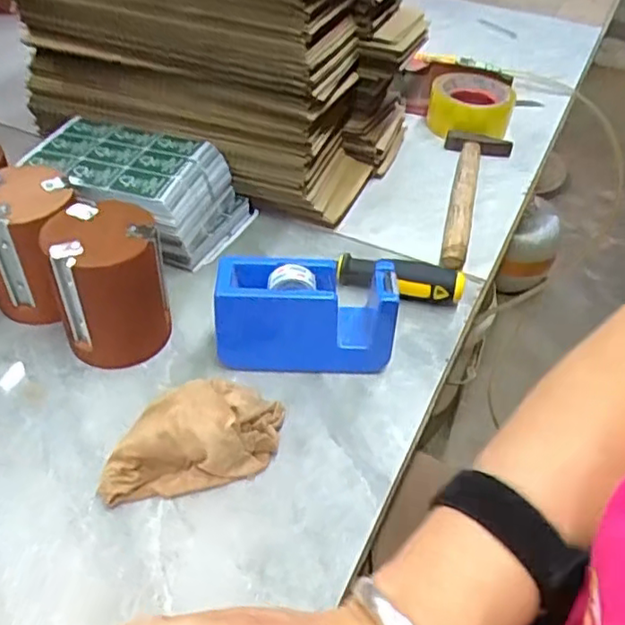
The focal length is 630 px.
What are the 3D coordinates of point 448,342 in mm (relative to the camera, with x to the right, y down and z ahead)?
(111, 25, 519)

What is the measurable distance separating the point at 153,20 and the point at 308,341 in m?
0.288

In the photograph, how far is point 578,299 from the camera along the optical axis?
1.695 m

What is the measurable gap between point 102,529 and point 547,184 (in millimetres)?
1834

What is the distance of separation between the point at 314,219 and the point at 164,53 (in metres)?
0.196

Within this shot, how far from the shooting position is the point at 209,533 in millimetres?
385

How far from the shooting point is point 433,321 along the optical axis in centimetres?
54.2

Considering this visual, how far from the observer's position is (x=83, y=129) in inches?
22.70

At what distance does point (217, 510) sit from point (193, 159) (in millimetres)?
304

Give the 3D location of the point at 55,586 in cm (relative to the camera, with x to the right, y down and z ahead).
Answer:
(-14.6, 15.6, 35.9)

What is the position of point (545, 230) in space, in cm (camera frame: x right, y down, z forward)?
(56.4, -19.8, 152.8)

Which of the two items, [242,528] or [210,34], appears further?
[210,34]

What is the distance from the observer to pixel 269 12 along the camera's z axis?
0.470 meters

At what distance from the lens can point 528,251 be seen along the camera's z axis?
1520 mm

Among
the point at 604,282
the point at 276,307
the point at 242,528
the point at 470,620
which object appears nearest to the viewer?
the point at 470,620

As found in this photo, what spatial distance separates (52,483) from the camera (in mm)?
403

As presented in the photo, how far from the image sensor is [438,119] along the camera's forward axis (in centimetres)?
78.9

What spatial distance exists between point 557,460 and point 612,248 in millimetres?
1756

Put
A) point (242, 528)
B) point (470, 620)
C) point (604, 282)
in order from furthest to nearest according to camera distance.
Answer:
point (604, 282), point (242, 528), point (470, 620)

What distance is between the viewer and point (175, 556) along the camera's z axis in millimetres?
373

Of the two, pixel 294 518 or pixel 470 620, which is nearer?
pixel 470 620

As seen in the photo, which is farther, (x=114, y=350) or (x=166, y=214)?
(x=166, y=214)

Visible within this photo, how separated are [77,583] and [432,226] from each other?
0.434 meters
